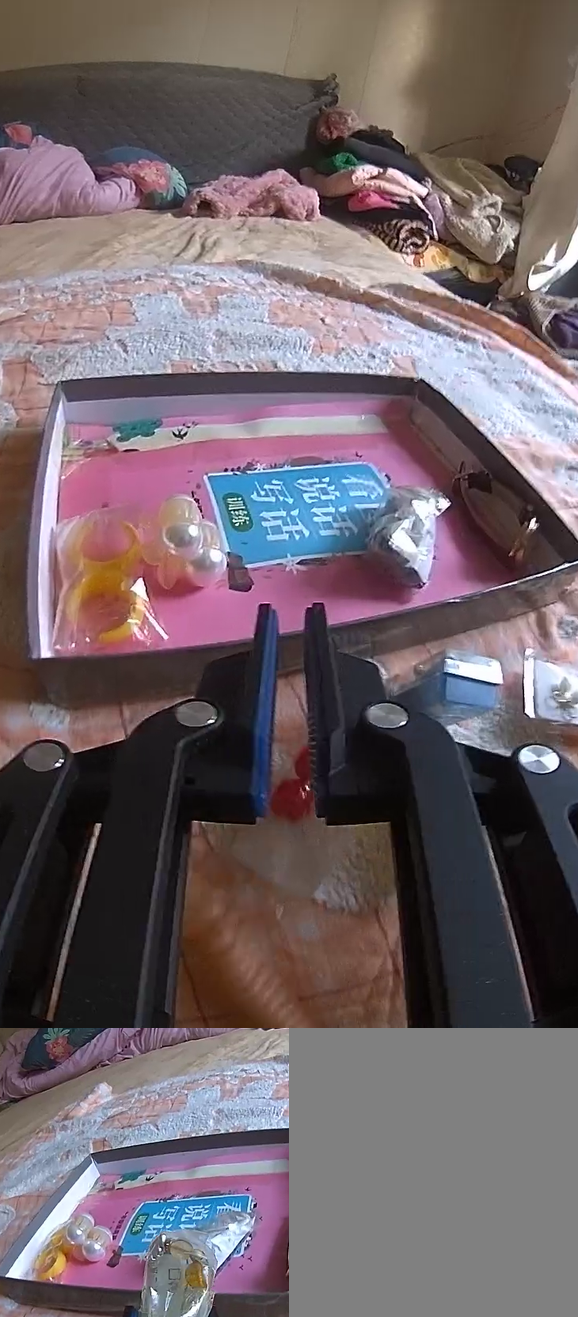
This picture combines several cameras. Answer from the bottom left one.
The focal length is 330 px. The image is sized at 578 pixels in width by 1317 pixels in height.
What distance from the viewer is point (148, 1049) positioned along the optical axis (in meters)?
1.497

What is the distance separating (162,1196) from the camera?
371 millimetres

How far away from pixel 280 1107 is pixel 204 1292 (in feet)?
1.515

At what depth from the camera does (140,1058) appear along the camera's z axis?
1.383m

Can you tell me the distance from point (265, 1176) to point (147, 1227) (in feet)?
0.454

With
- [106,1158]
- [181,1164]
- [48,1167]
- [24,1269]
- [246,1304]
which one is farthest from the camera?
[48,1167]

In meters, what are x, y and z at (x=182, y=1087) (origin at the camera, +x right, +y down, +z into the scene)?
(0.083, -0.194, 0.727)

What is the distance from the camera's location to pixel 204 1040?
1.350 metres

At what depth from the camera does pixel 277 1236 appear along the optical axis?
0.258 meters

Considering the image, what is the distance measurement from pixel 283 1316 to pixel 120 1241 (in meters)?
0.183

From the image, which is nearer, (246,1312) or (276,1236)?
(246,1312)

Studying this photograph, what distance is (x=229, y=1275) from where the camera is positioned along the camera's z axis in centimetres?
24.0

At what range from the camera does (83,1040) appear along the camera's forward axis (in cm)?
151.5

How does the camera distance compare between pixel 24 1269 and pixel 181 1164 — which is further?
pixel 181 1164

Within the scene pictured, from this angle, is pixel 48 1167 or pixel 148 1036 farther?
pixel 148 1036

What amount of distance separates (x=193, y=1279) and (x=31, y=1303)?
0.229 m

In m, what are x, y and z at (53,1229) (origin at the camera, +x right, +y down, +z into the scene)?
(-0.107, 0.064, 0.369)

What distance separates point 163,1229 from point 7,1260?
161mm

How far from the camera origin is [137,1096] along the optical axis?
0.800 metres

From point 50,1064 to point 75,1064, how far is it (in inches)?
5.14

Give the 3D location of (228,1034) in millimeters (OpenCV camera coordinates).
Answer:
(352, -624, 1339)

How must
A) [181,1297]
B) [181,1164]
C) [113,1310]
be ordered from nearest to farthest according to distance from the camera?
[181,1297] < [113,1310] < [181,1164]

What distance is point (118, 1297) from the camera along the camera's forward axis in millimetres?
222
